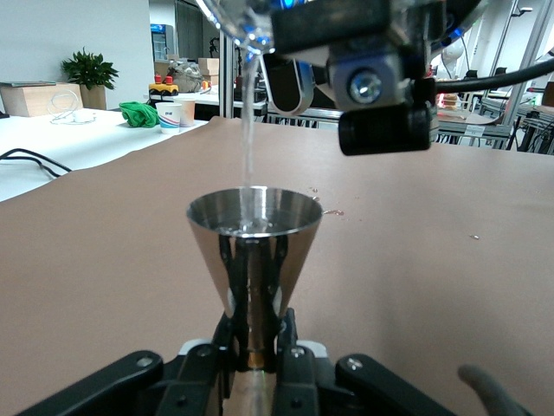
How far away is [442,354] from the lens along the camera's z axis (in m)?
0.276

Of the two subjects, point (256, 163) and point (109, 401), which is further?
point (256, 163)

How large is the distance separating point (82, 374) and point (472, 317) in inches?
13.22

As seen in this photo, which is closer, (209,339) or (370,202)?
(209,339)

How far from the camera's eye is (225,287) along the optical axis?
108mm

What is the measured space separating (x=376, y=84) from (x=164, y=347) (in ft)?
0.810

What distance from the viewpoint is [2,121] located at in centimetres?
100.3

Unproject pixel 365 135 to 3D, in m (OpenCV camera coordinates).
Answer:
(0.036, -0.032, 0.141)

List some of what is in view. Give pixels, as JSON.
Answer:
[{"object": "silver metal cup", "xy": [254, 232]}, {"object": "glass cup", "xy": [244, 23]}]

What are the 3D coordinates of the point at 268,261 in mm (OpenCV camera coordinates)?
(-3, 15, 101)

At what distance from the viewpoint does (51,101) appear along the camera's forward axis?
1153 millimetres

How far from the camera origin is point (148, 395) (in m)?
0.106

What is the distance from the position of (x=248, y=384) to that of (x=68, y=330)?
8.54 inches

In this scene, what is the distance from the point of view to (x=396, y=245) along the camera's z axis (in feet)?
1.452

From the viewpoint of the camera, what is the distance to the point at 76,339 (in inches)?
10.44

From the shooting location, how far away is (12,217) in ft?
1.459

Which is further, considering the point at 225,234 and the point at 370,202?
the point at 370,202

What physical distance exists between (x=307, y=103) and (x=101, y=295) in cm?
25.8
